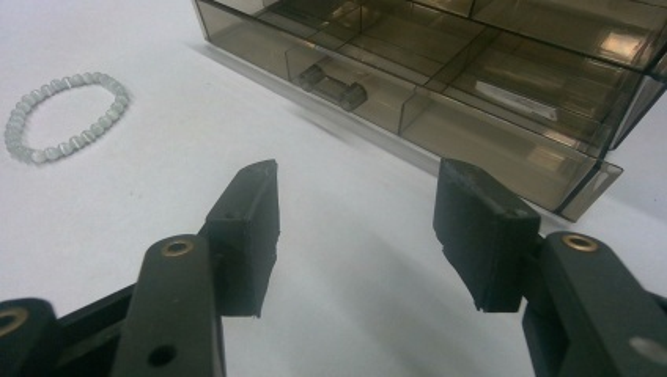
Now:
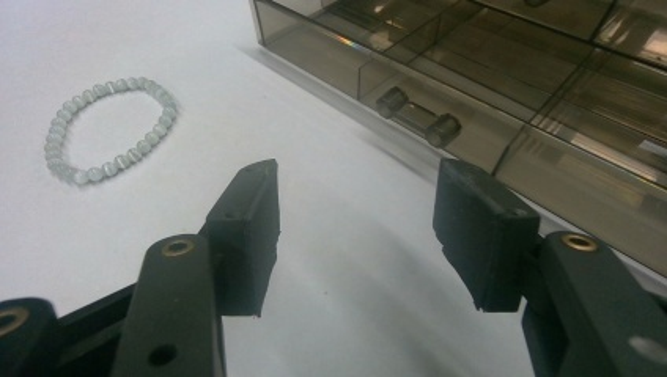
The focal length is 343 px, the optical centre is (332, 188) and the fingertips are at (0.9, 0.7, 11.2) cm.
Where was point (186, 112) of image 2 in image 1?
[137, 100]
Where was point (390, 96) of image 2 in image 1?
[309, 72]
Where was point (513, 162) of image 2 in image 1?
[419, 123]
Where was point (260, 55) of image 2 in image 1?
[206, 50]
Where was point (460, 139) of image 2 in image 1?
[367, 103]
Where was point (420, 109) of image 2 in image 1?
[334, 80]
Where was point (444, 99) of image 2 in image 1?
[354, 72]
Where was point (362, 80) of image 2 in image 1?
[290, 63]
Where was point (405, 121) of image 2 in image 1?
[322, 92]
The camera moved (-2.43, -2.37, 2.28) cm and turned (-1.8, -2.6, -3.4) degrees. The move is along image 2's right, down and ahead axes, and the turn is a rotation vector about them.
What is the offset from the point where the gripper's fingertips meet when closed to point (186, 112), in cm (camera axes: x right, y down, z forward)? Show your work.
Same point in image 1: (137, 100)
Lens distortion: small
Corrected for the turn = (137, 100) rotated by (1.8, 2.6, 3.4) degrees = (161, 80)
Disparity in y = 80 − 112 = -32 px
Pixels from centre = 80 − 188 = -108 px
Depth = (focal length × move down − pixels from centre × move ahead) ÷ disparity = (343 × (-2.37) − (-108) × 2.28) ÷ (-32) = (-812.91 − (-246.24)) ÷ (-32) = -566.67 ÷ (-32) = 17.7 cm
Right of the camera = (x − centre x) × depth ÷ focal length = (186 − 332) × 17.7 ÷ 343 = -7.5 cm
Down from the camera = (y − centre y) × depth ÷ focal length = (112 − 188) × 17.7 ÷ 343 = -3.9 cm
From the fingertips = (right, down, depth) − fingertips = (-7.5, -3.9, 17.7) − (0.9, 0.7, 11.2) = (-8.4, -4.6, 6.5) cm
Is that point where the fingertips would close? no
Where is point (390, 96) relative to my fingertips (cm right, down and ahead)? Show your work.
Same point in image 1: (309, 72)
Lens distortion: small
Corrected for the turn = (309, 72) rotated by (1.8, 2.6, 3.4) degrees = (332, 59)
Disparity in x = 332 − 390 = -58 px
Pixels from centre = 332 − 332 = 0 px
Depth = (focal length × move right − pixels from centre × move ahead) ÷ disparity = (343 × (-2.43) − 0 × 2.28) ÷ (-58) = (-833.49 − 0) ÷ (-58) = -833.49 ÷ (-58) = 14.4 cm
Right of the camera = (x − centre x) × depth ÷ focal length = (390 − 332) × 14.4 ÷ 343 = 2.4 cm
Down from the camera = (y − centre y) × depth ÷ focal length = (96 − 188) × 14.4 ÷ 343 = -3.9 cm
From the fingertips = (right, down, depth) − fingertips = (2.4, -3.9, 14.4) − (0.9, 0.7, 11.2) = (1.5, -4.6, 3.2) cm
Is that point where the fingertips would close? no
